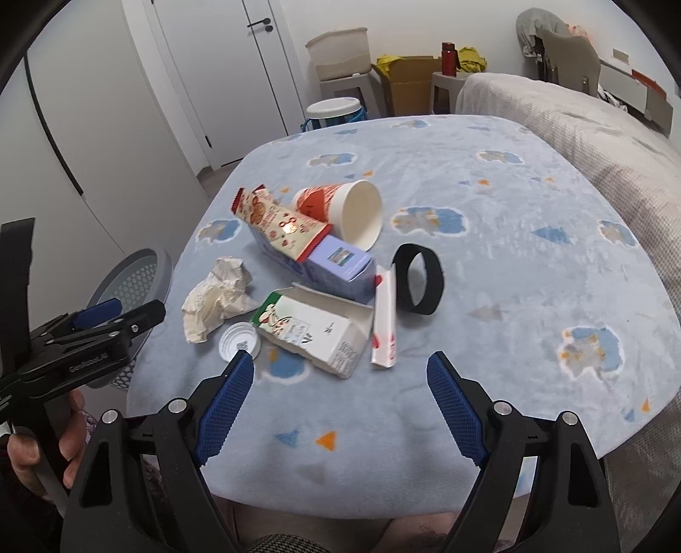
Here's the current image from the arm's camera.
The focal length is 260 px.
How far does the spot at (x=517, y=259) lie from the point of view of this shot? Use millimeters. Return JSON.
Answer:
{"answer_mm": 218}
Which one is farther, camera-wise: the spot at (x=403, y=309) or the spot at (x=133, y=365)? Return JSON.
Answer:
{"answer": "spot at (x=133, y=365)"}
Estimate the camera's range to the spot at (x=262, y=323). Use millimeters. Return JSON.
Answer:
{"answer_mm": 203}
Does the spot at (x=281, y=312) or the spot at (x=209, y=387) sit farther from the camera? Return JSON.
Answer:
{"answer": "spot at (x=281, y=312)"}
